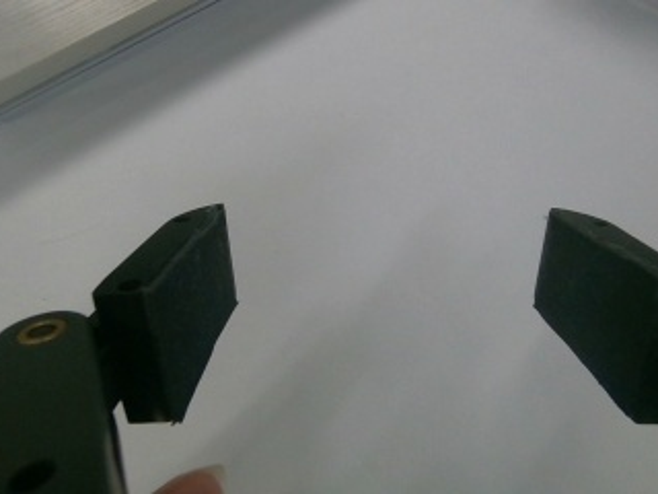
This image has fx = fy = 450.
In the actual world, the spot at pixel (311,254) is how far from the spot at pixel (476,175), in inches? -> 3.0 inches
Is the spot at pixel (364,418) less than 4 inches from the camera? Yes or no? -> No
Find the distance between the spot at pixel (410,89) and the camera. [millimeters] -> 205 millimeters
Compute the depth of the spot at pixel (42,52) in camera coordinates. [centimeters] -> 20.1 centimeters
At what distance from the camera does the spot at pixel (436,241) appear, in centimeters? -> 16.8 centimeters
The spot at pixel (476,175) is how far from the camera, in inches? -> 7.2 inches
